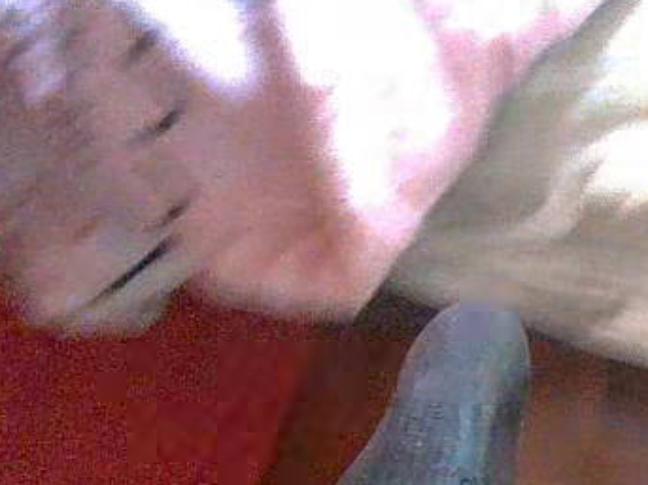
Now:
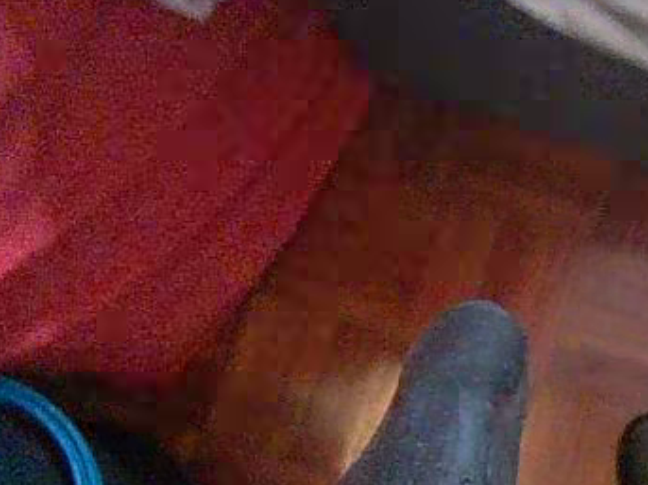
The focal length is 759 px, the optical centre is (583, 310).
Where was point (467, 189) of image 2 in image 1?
hidden
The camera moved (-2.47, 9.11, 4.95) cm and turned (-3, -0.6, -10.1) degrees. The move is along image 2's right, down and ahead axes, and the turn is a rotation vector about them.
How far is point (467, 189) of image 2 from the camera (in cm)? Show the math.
Match in image 1: hidden, so can't triangulate
Estimated depth ~ 62.6 cm
